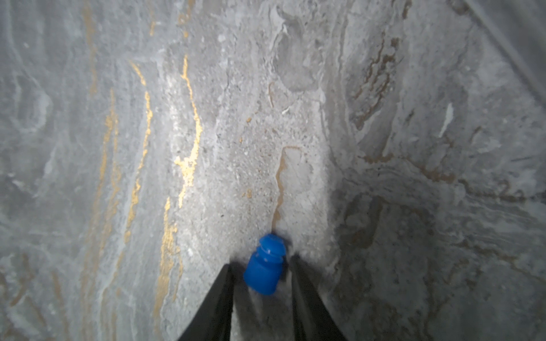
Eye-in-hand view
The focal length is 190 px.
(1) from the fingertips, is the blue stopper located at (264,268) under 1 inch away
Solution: Yep.
